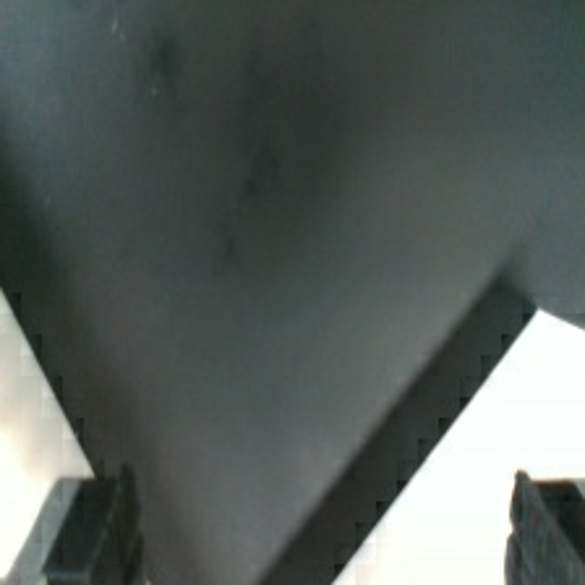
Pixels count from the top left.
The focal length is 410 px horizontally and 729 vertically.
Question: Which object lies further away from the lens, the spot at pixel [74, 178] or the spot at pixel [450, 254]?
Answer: spot at pixel [450, 254]

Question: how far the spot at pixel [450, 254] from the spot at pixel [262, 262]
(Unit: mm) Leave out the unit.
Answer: 70

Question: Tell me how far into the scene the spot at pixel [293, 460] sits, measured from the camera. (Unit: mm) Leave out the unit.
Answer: 150

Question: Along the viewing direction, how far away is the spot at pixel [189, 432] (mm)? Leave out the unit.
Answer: 143

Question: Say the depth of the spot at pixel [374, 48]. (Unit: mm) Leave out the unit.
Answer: 142

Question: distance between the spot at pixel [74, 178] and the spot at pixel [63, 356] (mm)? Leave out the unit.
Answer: 32

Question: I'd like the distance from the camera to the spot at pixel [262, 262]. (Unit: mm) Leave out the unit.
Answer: 142

